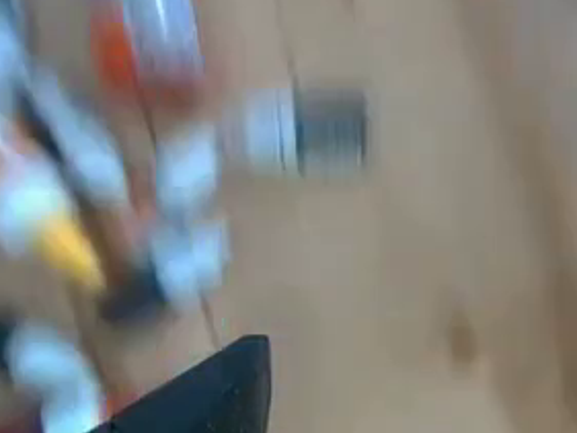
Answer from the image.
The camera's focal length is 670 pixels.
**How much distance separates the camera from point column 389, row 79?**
9.3 inches

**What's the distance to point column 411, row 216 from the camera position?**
9.1 inches

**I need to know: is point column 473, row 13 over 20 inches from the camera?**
No

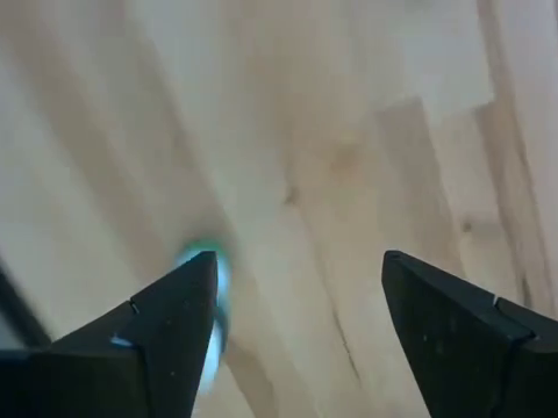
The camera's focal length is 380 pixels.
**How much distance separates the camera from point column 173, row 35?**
7.9 inches

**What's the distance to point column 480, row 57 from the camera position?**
8.6 inches

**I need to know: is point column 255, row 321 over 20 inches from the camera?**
No

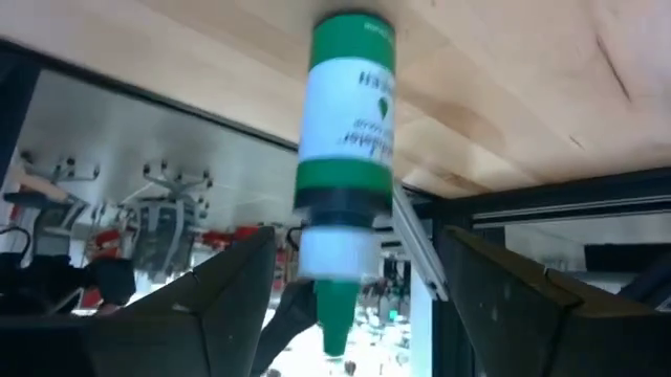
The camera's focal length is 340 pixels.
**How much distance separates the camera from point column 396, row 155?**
10.3 inches

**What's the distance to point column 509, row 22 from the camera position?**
4.9 inches

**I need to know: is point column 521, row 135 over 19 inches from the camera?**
No

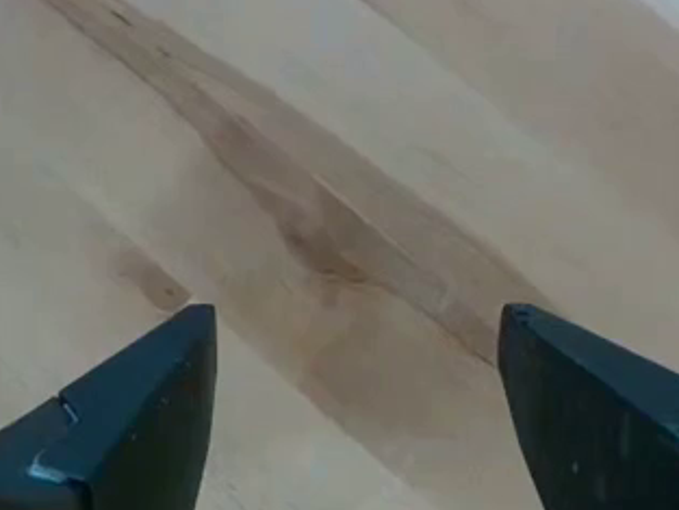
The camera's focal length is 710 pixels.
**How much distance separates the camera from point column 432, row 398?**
7.2 inches

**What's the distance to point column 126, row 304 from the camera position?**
7.4 inches

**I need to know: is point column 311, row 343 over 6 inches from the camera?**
Yes

